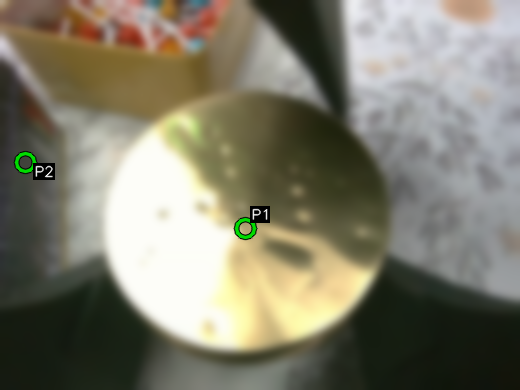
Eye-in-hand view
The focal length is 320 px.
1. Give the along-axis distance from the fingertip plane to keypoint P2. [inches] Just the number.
0.6
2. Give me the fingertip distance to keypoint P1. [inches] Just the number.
2.5
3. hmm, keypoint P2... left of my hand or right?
left
